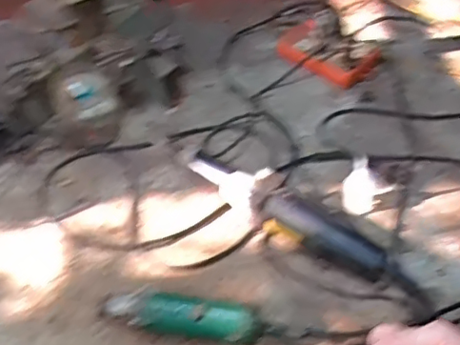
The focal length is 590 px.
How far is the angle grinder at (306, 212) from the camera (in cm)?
82.4
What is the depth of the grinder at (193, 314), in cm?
70.7
